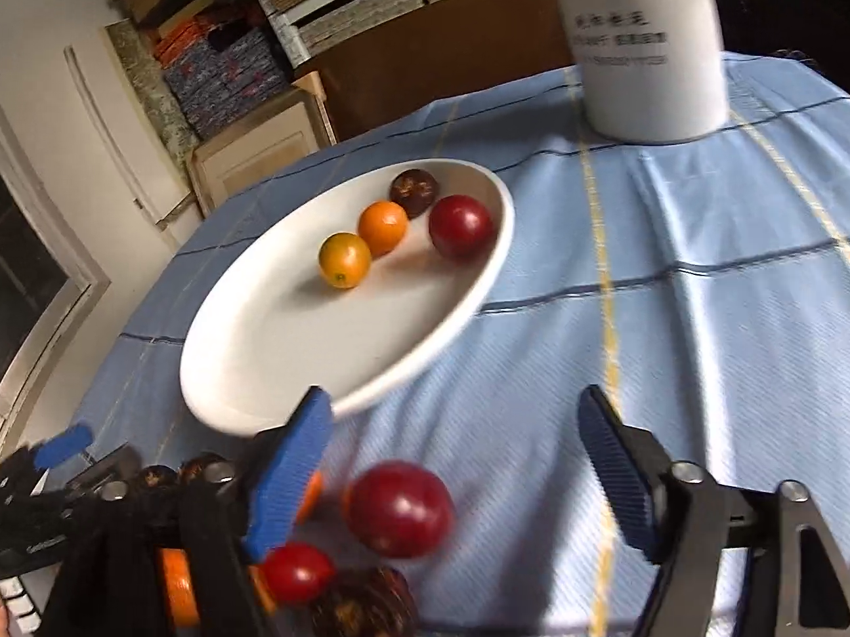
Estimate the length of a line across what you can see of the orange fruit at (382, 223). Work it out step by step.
True size ≈ 3.5 cm
Opposite edges: (370, 205), (397, 245)
Size in the image = √((397 - 370)² + (245 - 205)²) = 48 px
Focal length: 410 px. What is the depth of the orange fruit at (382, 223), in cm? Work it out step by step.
Distance = focal length · true size / size in the image = 410 · 3.5 / 48 = 29.9 cm
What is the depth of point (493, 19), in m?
0.901
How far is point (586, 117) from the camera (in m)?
0.358
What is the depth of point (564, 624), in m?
0.097
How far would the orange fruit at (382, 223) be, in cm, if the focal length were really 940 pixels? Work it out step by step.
Distance = focal length · true size / size in the image = 940 · 3.5 / 48 = 68.5 cm
